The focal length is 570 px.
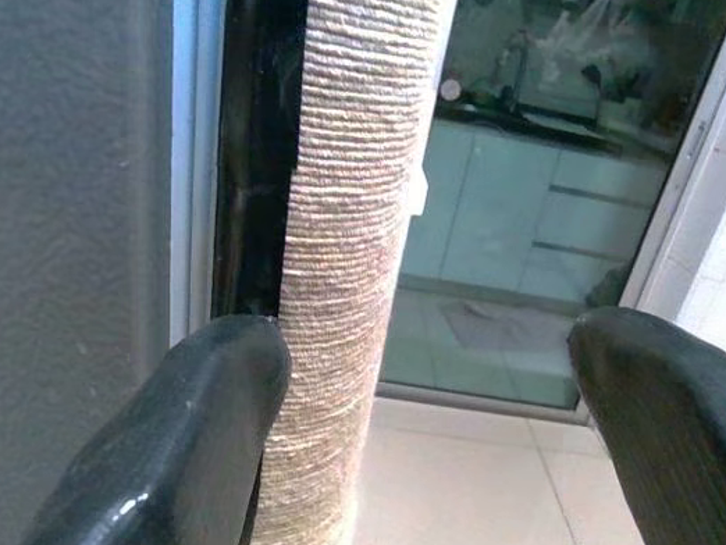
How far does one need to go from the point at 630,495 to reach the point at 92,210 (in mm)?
104

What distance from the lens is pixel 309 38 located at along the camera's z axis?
0.09m

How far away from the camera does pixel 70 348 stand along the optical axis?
123 millimetres

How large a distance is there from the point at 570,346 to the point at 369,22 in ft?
0.22

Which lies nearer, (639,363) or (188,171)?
(639,363)

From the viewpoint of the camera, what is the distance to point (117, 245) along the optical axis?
0.11m

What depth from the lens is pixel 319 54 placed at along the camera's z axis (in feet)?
0.30

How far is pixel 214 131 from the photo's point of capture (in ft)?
0.33

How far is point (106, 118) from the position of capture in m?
0.10

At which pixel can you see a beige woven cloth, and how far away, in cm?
(359, 217), 10.1 cm

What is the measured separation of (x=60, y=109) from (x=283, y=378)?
63mm

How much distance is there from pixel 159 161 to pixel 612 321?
8.5cm

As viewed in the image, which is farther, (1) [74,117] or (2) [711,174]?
(2) [711,174]

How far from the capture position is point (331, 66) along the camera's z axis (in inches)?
3.71

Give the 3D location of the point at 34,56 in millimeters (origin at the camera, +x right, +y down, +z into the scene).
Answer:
(-59, -39, 104)

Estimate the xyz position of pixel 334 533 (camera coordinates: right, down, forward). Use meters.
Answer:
(-0.007, 0.069, 0.150)

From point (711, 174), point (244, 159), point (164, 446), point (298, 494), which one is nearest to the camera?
point (164, 446)

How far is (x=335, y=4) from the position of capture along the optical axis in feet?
0.29
